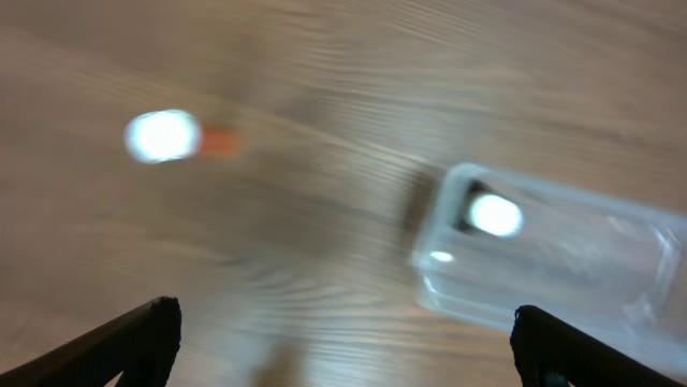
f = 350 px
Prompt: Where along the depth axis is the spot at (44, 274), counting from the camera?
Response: Approximately 0.377 meters.

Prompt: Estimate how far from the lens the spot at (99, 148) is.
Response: Approximately 0.365 meters.

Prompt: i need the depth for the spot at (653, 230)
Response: Approximately 0.391 meters.

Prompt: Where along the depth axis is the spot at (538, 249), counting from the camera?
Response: Approximately 0.390 meters.

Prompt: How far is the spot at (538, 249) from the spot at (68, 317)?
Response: Approximately 0.530 meters.

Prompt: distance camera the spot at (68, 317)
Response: Approximately 0.383 meters.

